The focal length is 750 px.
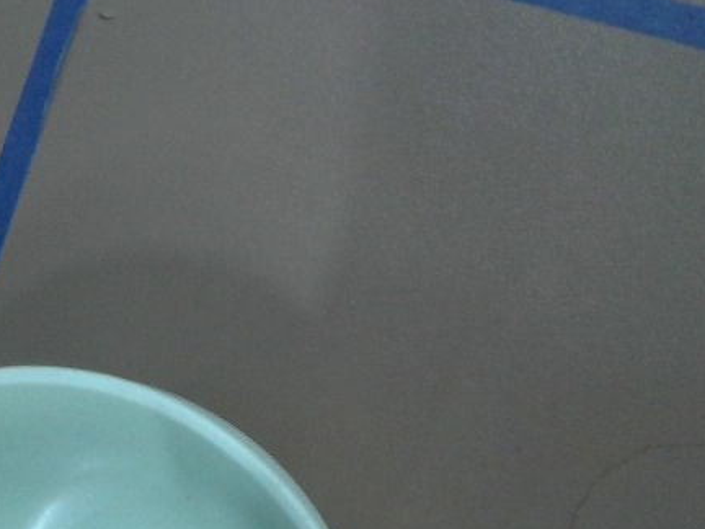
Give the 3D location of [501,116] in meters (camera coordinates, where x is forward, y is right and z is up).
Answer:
(0.194, 0.037, 0.037)

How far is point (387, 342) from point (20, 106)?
0.402 ft

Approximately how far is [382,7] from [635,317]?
101 mm

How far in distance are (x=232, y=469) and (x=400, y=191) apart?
0.265 ft

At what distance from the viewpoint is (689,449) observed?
0.605ft

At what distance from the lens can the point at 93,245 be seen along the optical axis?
20.4cm

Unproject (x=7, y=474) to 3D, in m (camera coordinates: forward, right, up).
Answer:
(0.170, -0.081, -0.049)

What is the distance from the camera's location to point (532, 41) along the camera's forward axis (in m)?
0.194

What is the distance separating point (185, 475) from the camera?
176mm

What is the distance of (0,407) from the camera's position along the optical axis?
0.158 meters

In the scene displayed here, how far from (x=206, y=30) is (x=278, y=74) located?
0.024 metres

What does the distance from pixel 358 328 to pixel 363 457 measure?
0.109 feet

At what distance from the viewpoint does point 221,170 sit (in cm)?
20.1

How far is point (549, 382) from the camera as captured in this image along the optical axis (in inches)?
7.43

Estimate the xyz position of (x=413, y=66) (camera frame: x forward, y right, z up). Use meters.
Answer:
(0.197, 0.016, 0.051)

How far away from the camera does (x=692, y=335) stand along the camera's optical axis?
0.186 m

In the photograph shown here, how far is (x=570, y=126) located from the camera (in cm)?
19.2

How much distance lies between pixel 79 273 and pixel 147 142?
0.041 m
